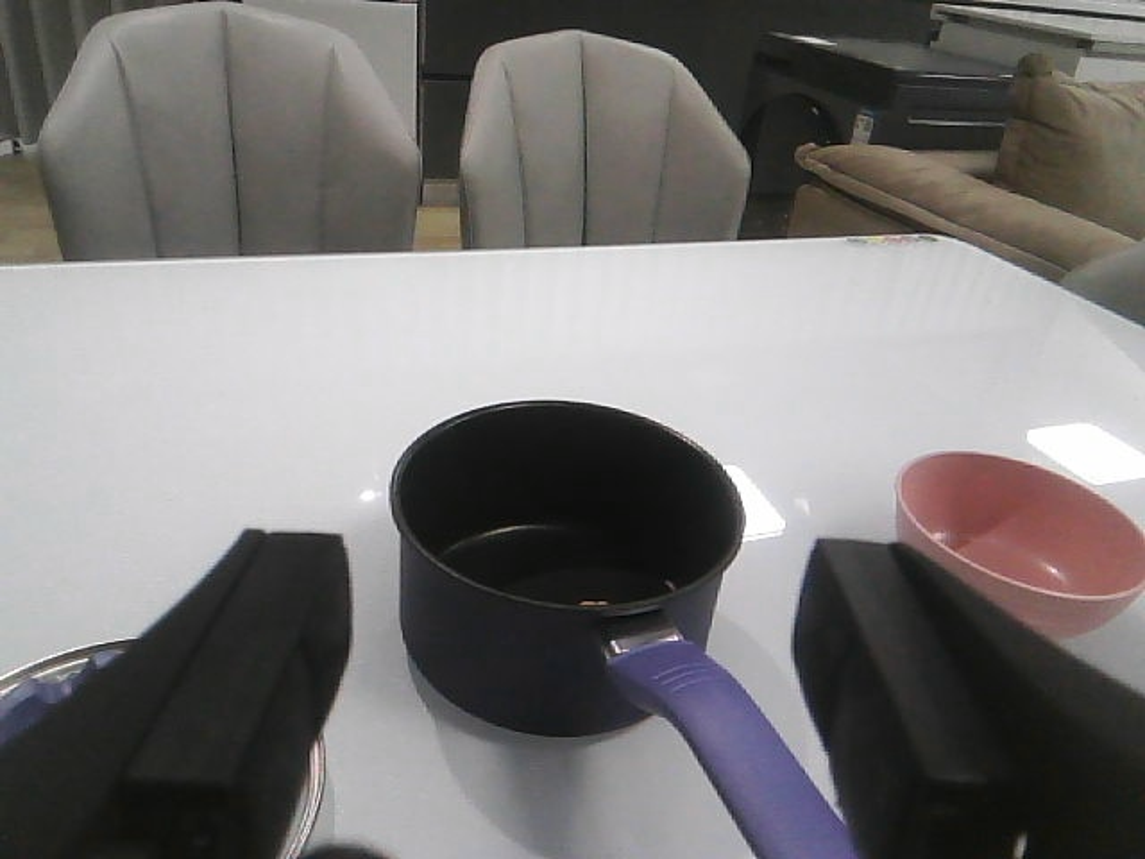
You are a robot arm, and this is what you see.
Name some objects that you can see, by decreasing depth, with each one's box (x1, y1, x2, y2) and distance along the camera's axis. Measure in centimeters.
1. black appliance: [741, 32, 1013, 193], 217.3 cm
2. gray upholstered chair: [460, 30, 750, 247], 137.7 cm
3. gray upholstered chair: [39, 2, 420, 259], 122.6 cm
4. pink bowl: [896, 453, 1145, 637], 53.5 cm
5. black saucepan: [390, 401, 855, 859], 50.1 cm
6. dark blue object: [0, 650, 118, 746], 34.3 cm
7. dark blue object: [608, 641, 857, 859], 27.9 cm

